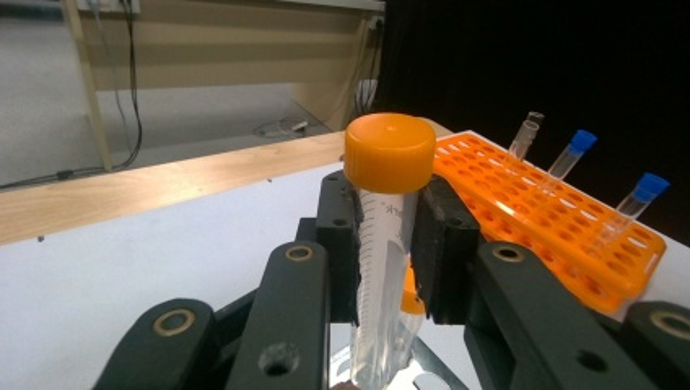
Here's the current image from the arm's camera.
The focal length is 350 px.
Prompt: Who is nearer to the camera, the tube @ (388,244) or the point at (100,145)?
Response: The tube @ (388,244).

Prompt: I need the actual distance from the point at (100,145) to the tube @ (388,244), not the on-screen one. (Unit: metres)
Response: Approximately 1.621 m.

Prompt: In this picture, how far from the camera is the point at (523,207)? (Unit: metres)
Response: Approximately 0.349 m.

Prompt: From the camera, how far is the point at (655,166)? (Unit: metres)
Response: Approximately 0.879 m.

